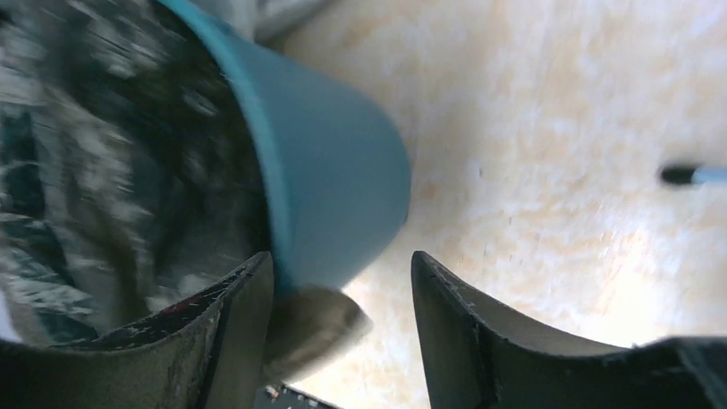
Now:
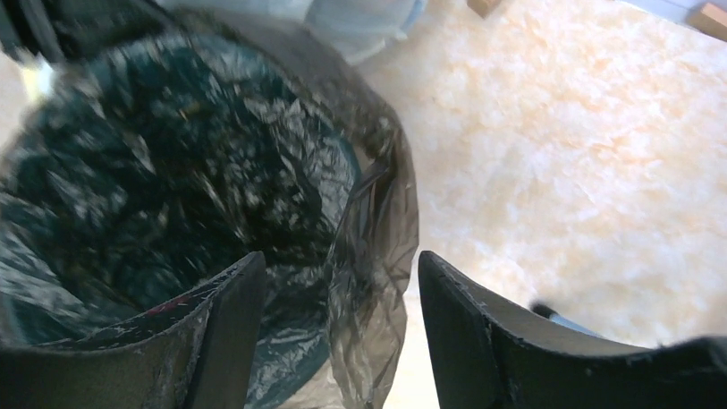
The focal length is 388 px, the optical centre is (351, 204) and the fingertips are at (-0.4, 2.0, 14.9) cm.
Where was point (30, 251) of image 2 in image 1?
[31, 258]
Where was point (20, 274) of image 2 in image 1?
[28, 281]
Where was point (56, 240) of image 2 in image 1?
[58, 244]
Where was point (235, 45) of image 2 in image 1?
out of view
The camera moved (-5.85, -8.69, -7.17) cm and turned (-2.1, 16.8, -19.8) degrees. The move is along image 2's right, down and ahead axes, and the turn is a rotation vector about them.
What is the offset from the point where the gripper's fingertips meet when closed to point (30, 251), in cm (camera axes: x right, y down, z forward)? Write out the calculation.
In image 1: (31, 258)
Lens distortion: small
Corrected for the turn = (31, 258) rotated by (2.1, -16.8, 19.8) degrees = (-226, 82)
Shift in x = -226 - 30 = -256 px
Pixels from centre = -226 - 351 = -577 px
Depth = (focal length * move right - pixels from centre * move ahead) / shift = (388 * (-5.85) - (-577) * (-7.17)) / (-256) = (-2269.8 - 4137.09) / (-256) = -6406.89 / (-256) = 25.0 cm
Right of the camera ≈ -21.0 cm
Down from the camera ≈ 3.1 cm
Offset = (right, down, depth) - fingertips = (-21.0, 3.1, 25.0) - (-0.4, 2.0, 14.9) = (-20.6, 1.1, 10.1) cm
Would the fingertips close on that exact spot? no
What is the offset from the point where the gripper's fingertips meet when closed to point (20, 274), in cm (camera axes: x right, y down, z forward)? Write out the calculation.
In image 1: (28, 281)
Lens distortion: small
Corrected for the turn = (28, 281) rotated by (2.1, -16.8, 19.8) degrees = (-243, 110)
Shift in x = -243 - 20 = -263 px
Pixels from centre = -243 - 351 = -594 px
Depth = (focal length * move right - pixels from centre * move ahead) / shift = (388 * (-5.85) - (-594) * (-7.17)) / (-263) = (-2269.8 - 4258.98) / (-263) = -6528.78 / (-263) = 24.8 cm
Right of the camera ≈ -21.5 cm
Down from the camera ≈ 4.5 cm
Offset = (right, down, depth) - fingertips = (-21.5, 4.5, 24.8) - (-0.4, 2.0, 14.9) = (-21.1, 2.5, 9.9) cm
Would the fingertips close on that exact spot? no
